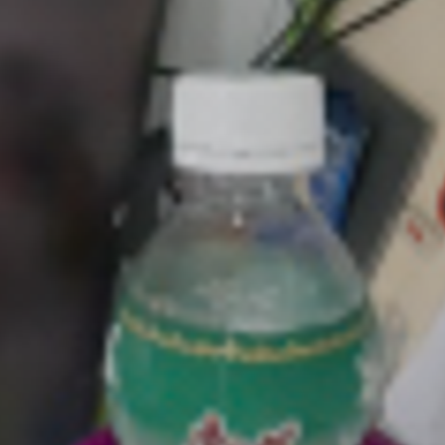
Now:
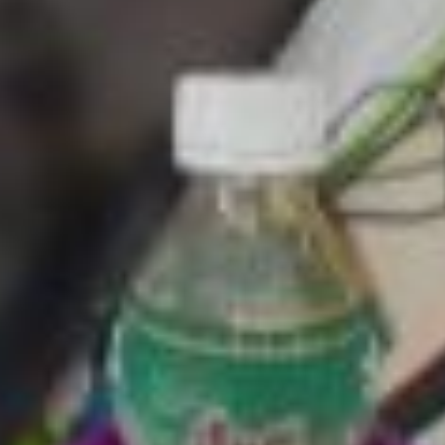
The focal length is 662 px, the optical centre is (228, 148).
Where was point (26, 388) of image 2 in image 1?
[83, 335]
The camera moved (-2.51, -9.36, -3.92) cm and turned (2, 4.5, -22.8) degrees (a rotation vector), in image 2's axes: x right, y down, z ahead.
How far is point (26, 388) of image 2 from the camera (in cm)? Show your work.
In image 1: (83, 335)
Lens distortion: too large to triangulate
Depth by eye ≈ 46.4 cm
